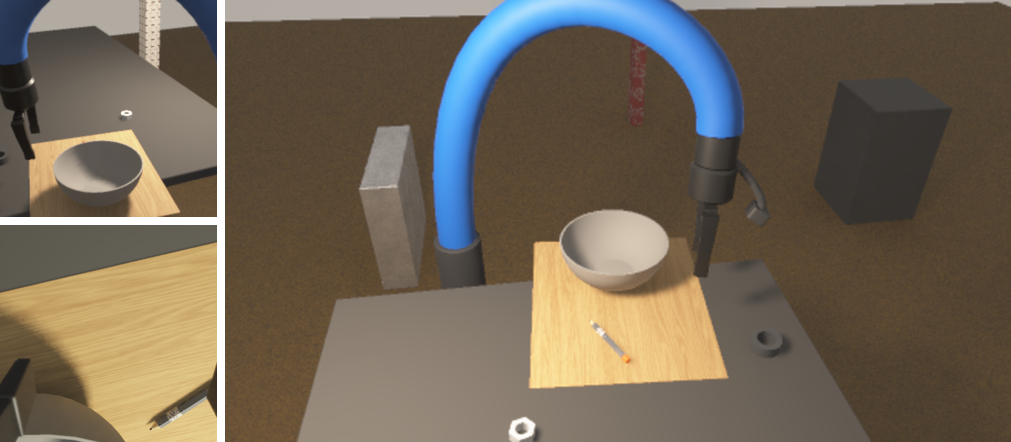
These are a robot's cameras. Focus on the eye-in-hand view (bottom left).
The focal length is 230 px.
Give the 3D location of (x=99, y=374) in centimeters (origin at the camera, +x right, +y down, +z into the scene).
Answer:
(-0.9, 4.1, 23.8)

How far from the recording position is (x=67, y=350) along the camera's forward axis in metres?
0.21

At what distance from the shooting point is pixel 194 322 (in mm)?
225

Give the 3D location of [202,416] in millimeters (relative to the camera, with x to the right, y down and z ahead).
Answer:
(119, 105, 311)

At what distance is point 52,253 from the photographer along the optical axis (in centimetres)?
16.5

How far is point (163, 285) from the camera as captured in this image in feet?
0.65

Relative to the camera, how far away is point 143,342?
0.23 m

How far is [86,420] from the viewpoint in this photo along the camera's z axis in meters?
0.18

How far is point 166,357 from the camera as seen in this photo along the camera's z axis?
0.24 metres

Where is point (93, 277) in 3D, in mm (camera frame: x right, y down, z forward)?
(-12, -44, 181)

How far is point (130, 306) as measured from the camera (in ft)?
0.66

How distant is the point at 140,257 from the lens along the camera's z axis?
0.18 m
